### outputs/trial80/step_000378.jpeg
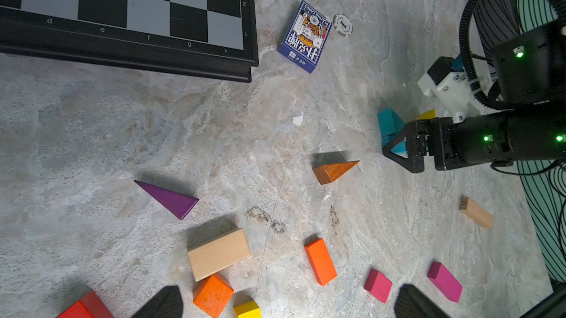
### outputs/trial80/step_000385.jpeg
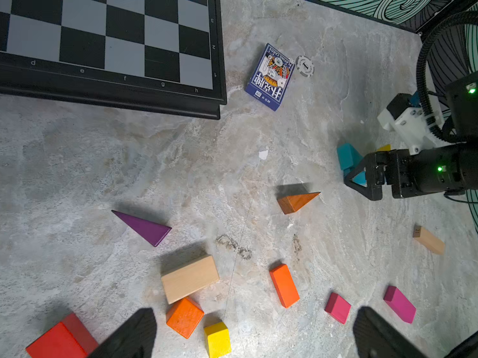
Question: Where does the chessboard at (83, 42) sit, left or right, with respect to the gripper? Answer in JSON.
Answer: {"result": "left"}

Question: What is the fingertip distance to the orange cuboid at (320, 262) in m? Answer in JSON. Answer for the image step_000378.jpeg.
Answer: {"result_m": 0.217}

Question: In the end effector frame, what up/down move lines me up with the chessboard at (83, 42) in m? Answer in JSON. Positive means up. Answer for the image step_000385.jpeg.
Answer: {"up_m": 0.121}

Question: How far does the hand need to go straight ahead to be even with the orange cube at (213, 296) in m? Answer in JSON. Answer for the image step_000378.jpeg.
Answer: {"result_m": 0.088}

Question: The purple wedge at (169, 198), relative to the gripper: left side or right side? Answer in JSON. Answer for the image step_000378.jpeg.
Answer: {"result": "left"}

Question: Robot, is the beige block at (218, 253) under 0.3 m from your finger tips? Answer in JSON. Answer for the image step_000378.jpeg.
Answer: {"result": true}

